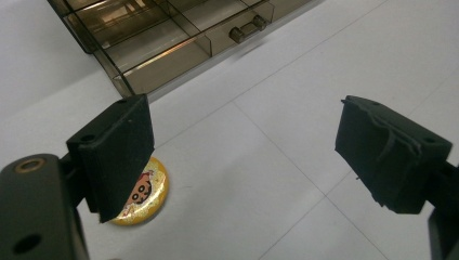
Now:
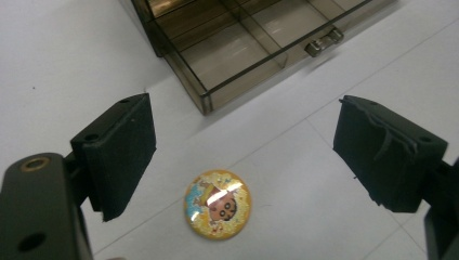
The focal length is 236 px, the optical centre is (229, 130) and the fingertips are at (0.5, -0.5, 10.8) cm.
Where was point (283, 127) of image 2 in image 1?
[208, 110]
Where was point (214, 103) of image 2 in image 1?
[134, 87]
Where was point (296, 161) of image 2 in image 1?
[219, 141]
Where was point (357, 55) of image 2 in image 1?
[284, 42]
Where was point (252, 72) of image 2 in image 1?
[174, 52]
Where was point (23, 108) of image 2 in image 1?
out of view
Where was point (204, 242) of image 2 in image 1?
[114, 230]
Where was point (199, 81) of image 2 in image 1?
[114, 65]
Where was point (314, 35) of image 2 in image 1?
[235, 19]
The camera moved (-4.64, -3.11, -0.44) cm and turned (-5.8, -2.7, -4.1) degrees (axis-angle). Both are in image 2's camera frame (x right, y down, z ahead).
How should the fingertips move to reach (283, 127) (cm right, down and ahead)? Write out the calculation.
Match in image 1: (208, 110)
Lens distortion: small
Corrected for the turn = (208, 110) rotated by (5.8, 2.7, 4.1) degrees = (221, 85)
Disparity in x = 221 - 283 = -62 px
Pixels from centre = 221 - 229 = -8 px
Depth = (focal length × move right - pixels from centre × move ahead) / disparity = (236 × (-4.64) - (-8) × (-0.44)) / (-62) = (-1095.04 - 3.52) / (-62) = -1098.56 / (-62) = 17.7 cm
Right of the camera = (x - centre x) × depth / focal length = (283 - 229) × 17.7 / 236 = 4.0 cm
Down from the camera = (y - centre y) × depth / focal length = (127 - 130) × 17.7 / 236 = -0.2 cm
Offset = (right, down, depth) - fingertips = (4.0, -0.2, 17.7) - (0.5, -0.5, 10.8) = (3.5, 0.3, 6.9) cm
Would the fingertips close on that exact spot? no
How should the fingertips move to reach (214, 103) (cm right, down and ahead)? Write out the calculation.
Match in image 1: (134, 87)
Lens distortion: small
Corrected for the turn = (134, 87) rotated by (5.8, 2.7, 4.1) degrees = (149, 56)
Disparity in x = 149 - 214 = -65 px
Pixels from centre = 149 - 229 = -80 px
Depth = (focal length × move right - pixels from centre × move ahead) / disparity = (236 × (-4.64) - (-80) × (-0.44)) / (-65) = (-1095.04 - 35.2) / (-65) = -1130.24 / (-65) = 17.4 cm
Right of the camera = (x - centre x) × depth / focal length = (214 - 229) × 17.4 / 236 = -1.1 cm
Down from the camera = (y - centre y) × depth / focal length = (103 - 130) × 17.4 / 236 = -2.0 cm
Offset = (right, down, depth) - fingertips = (-1.1, -2.0, 17.4) - (0.5, -0.5, 10.8) = (-1.6, -1.5, 6.6) cm
Would the fingertips close on that exact spot? no
